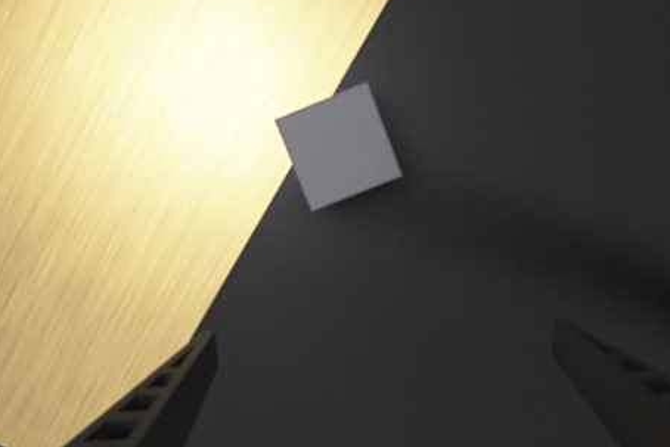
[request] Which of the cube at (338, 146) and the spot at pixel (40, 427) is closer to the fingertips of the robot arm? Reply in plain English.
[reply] The cube at (338, 146) is nearer.
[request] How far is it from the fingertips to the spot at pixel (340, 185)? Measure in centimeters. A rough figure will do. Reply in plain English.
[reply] Around 11 cm, I'd say.
